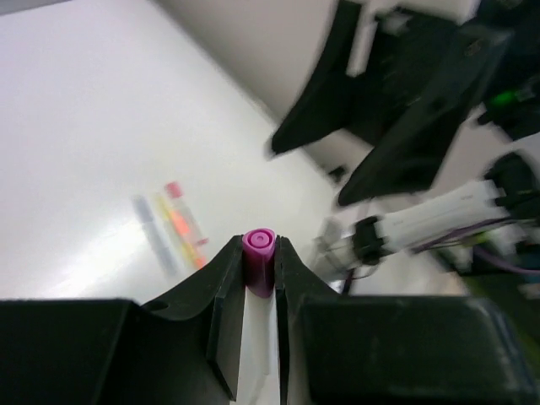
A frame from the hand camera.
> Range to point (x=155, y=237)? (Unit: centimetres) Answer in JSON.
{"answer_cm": 52.4}
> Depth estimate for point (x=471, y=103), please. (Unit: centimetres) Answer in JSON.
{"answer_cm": 19.2}
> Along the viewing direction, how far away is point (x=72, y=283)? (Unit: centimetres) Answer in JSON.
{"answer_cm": 42.8}
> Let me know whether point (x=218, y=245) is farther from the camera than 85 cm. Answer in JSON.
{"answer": false}
